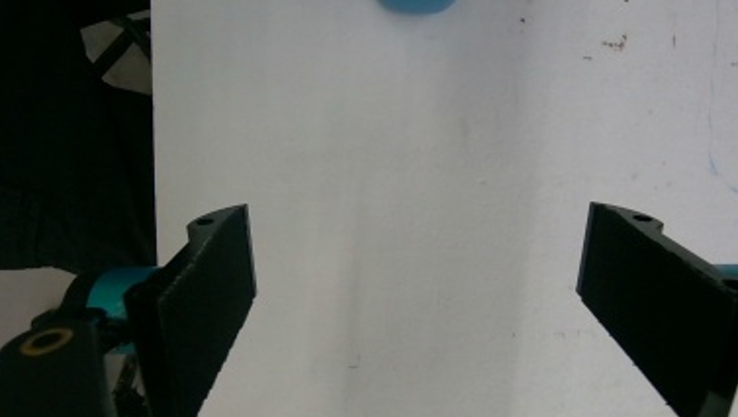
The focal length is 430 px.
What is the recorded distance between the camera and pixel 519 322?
0.236 metres

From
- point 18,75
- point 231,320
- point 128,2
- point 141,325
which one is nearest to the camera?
point 141,325

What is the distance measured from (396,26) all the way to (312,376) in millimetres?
188

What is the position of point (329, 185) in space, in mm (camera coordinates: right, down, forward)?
(-20, -12, 219)

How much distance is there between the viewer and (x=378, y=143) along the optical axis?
0.721 ft

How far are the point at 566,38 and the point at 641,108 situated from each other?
0.190 feet

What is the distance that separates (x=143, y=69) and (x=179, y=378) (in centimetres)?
81.3

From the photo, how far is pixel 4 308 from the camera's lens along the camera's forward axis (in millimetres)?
799

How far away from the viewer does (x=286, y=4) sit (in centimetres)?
20.9

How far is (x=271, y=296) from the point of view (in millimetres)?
222

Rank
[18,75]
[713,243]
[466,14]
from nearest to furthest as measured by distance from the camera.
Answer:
1. [466,14]
2. [713,243]
3. [18,75]

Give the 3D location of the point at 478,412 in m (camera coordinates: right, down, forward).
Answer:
(0.061, 0.114, 0.239)

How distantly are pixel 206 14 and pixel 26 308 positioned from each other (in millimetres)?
868

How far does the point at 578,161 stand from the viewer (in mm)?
231

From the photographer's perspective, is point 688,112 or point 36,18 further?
point 36,18

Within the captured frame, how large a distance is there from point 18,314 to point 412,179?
92.0 cm

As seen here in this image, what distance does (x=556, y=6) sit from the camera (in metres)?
0.222

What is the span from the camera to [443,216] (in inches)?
8.92

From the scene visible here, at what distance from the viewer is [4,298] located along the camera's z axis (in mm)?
797

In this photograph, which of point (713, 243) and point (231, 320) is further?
point (713, 243)

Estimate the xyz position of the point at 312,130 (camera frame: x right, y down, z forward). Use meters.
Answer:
(-0.029, -0.040, 0.216)

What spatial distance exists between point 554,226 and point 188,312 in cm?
20.9

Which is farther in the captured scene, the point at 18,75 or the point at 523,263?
the point at 18,75
